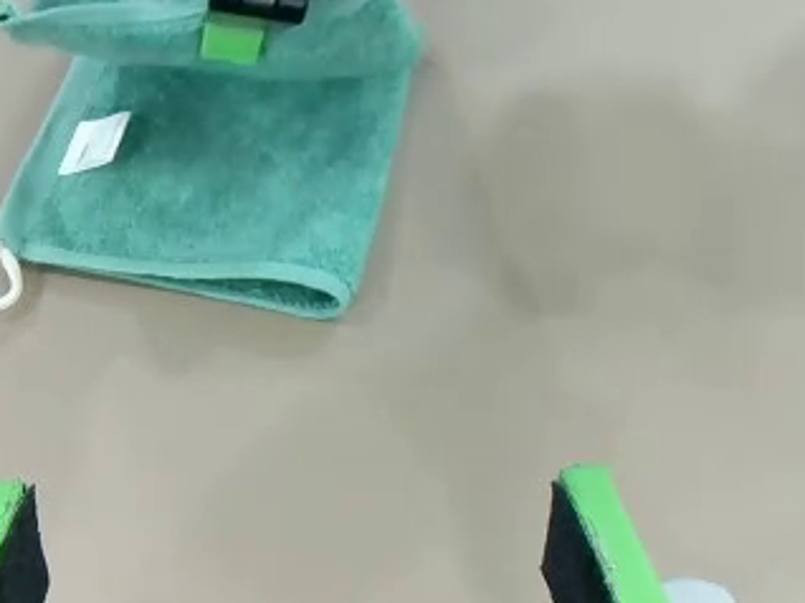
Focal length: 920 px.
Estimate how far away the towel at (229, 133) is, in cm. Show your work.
True span ≈ 17.1 cm
Opposite edges: (41, 129), (398, 138)
Apparent span = √((398 - 41)² + (138 - 129)²) = 357 px
Distance = focal length · true span / apparent span = 920 · 17.1 / 357 = 44.1 cm
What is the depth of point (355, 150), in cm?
41.7
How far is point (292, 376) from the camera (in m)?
0.365
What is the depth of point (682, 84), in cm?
47.2
